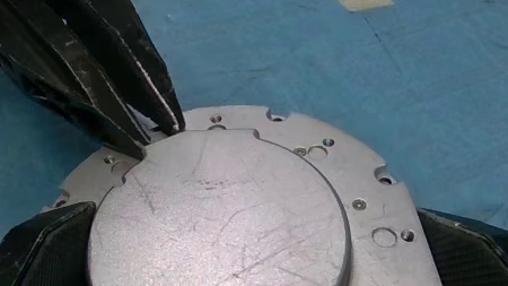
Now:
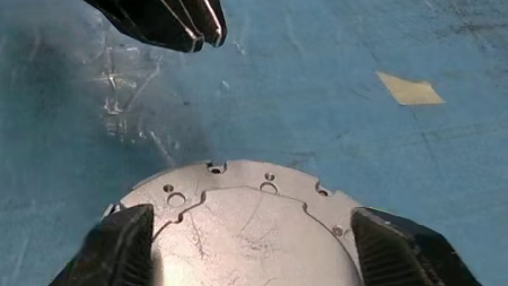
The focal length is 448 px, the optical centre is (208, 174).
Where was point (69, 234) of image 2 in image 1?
[25, 178]
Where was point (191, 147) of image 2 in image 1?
hidden
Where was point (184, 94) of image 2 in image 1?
hidden
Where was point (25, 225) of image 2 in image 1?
out of view
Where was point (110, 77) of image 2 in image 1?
hidden
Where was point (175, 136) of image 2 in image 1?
hidden
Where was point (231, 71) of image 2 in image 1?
[176, 3]
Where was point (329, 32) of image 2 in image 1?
out of view
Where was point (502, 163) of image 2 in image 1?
[458, 49]
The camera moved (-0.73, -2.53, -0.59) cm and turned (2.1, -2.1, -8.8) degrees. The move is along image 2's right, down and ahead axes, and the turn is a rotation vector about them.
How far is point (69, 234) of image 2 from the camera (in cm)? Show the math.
Same point in image 1: (25, 178)
Lens distortion: small
Without the rotation = (25, 178) rotated by (-2.1, 2.1, 8.8) degrees = (44, 168)
Disparity in y = 168 - 234 = -66 px
Pixels from centre = 168 - 174 = -6 px
Depth = (focal length · move down - pixels from centre · move ahead) / disparity = (448 · (-2.53) - (-6) · (-0.59)) / (-66) = (-1133.44 - 3.54) / (-66) = -1136.98 / (-66) = 17.2 cm
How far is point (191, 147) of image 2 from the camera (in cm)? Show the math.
Same point in image 1: hidden, so can't triangulate
Depth by eye ≈ 19.9 cm
